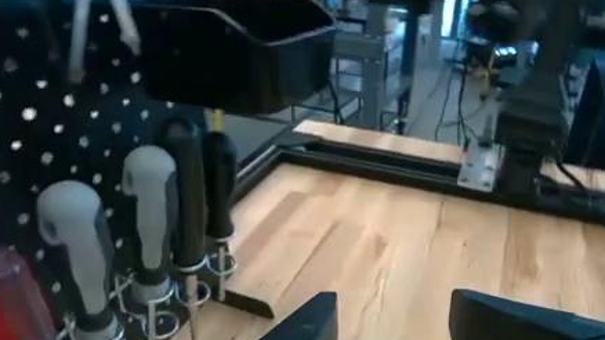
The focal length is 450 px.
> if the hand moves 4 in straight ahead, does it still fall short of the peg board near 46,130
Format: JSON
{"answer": true}
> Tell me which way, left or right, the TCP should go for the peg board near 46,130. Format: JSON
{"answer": "left"}
